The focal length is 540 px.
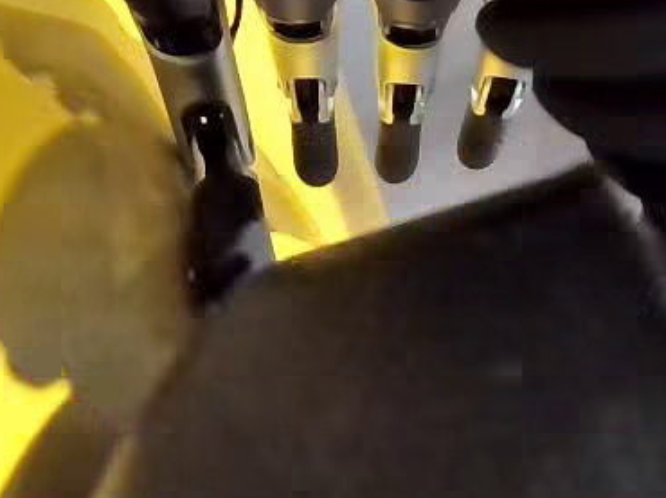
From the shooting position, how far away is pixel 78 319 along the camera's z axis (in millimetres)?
119

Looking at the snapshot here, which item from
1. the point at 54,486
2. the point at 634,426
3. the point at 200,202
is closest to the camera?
the point at 634,426

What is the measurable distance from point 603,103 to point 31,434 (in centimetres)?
10.9

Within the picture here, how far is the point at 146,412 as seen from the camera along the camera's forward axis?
6.9cm

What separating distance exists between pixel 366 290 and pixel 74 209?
0.080 meters

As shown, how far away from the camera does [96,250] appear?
0.125 m

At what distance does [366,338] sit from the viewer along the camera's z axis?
63mm

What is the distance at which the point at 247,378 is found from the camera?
0.205 ft

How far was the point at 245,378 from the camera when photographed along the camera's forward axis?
62 millimetres

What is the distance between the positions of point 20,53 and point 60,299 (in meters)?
0.049

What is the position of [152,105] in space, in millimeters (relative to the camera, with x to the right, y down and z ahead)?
(-43, -35, 141)

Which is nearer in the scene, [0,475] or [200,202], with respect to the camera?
[0,475]

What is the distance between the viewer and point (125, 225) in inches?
5.01

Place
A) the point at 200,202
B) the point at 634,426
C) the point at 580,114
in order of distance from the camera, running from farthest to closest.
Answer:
the point at 200,202
the point at 580,114
the point at 634,426

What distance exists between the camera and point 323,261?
71 mm

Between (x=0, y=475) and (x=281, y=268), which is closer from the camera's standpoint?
(x=281, y=268)

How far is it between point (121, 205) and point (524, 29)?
0.310ft

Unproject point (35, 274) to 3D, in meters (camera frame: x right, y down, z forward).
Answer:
(-0.058, 0.005, 0.117)

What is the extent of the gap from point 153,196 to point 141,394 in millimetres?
45

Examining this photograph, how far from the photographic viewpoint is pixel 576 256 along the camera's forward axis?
0.059 meters

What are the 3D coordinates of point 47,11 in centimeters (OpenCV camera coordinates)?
(-5.8, -4.9, 12.4)

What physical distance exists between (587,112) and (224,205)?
8.4 cm
